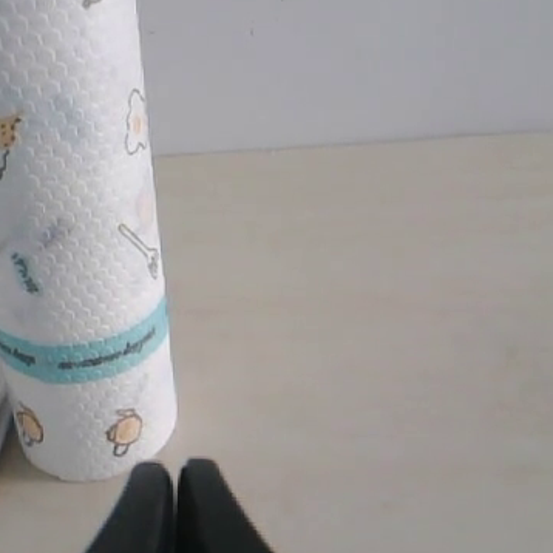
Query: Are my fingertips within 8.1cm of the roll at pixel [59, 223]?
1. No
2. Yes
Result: 1.
